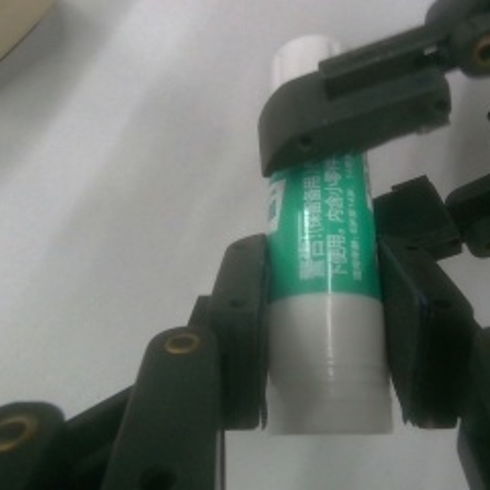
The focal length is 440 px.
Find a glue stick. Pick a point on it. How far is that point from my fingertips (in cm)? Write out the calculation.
Where the fingertips would meet: pixel (318, 274), depth ≈ 11.4 cm
Glue stick: pixel (329, 399), depth ≈ 7.2 cm
Ahead = object depth - fingertip depth = 7.2 - 11.4 = -4.2 cm
Right of the fingertips ≈ -0.2 cm
Down from the fingertips ≈ 1.8 cm
Distance = sqrt(ahead^2 + right^2 + down^2) = sqrt((-4.2)^2 + (-0.2)^2 + 1.8^2) = 4.6 cm
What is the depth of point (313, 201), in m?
0.086
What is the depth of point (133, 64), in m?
0.194
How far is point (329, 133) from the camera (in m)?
0.088
